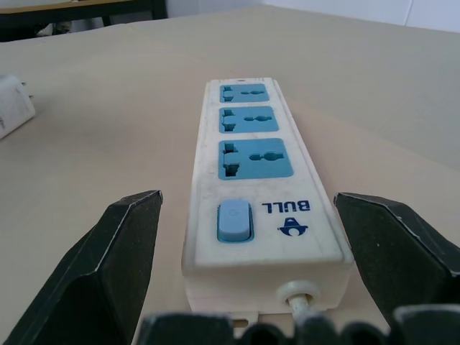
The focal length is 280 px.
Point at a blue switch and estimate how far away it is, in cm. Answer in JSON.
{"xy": [235, 218], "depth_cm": 10.1}
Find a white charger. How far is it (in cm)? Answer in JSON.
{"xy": [12, 108], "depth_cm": 24.5}
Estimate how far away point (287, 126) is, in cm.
16.5
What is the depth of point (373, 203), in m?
0.079
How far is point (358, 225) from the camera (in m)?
0.086
